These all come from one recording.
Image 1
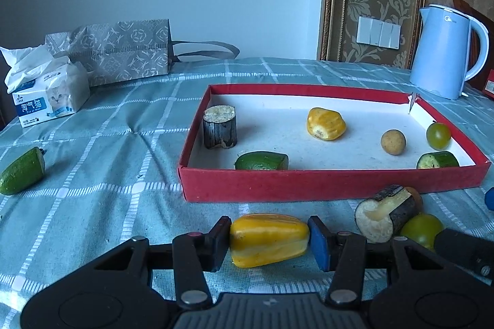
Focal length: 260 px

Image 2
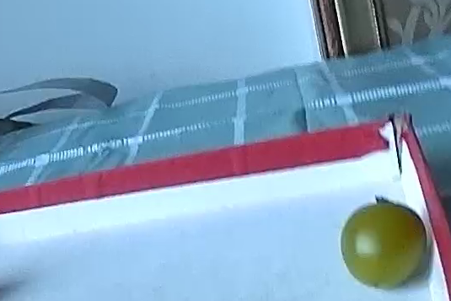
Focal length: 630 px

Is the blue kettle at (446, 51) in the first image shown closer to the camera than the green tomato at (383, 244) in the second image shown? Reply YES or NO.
NO
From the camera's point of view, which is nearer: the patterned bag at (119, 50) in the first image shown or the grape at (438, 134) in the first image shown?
grape
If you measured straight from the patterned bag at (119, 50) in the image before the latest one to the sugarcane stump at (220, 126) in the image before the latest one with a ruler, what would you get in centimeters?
35.8
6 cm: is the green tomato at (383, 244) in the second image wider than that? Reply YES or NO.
NO
